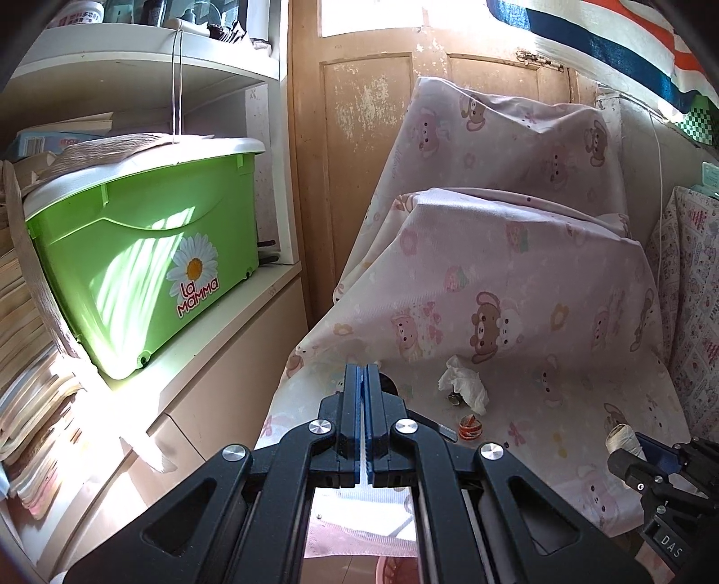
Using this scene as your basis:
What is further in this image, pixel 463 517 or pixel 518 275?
pixel 518 275

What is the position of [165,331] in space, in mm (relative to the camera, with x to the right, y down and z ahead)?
(-282, 55, 328)

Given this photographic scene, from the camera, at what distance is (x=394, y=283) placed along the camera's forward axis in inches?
11.51

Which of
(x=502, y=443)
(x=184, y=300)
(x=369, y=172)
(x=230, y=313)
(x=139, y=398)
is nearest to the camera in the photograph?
(x=502, y=443)

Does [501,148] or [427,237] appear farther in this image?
[501,148]

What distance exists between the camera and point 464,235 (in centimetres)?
26.4

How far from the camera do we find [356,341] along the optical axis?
0.354 metres

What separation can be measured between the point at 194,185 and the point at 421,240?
0.321 meters

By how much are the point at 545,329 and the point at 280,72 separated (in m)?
0.621

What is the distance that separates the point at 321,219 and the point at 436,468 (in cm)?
72.6

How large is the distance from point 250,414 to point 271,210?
442mm

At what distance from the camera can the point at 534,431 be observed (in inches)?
8.95

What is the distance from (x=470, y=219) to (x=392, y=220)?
0.108 meters

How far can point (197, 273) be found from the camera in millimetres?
379

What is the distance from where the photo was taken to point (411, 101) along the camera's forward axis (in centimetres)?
38.3

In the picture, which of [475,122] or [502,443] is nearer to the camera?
[502,443]

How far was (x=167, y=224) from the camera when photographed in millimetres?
297

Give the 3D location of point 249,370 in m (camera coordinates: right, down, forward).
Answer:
(-0.199, 0.142, 0.460)

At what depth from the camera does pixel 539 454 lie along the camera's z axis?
0.200 meters

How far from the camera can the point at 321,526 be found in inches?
6.63

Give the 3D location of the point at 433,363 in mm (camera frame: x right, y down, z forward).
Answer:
(92, 88, 327)

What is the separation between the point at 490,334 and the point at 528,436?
0.422 ft

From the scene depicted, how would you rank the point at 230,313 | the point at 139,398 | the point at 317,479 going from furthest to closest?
the point at 230,313, the point at 139,398, the point at 317,479
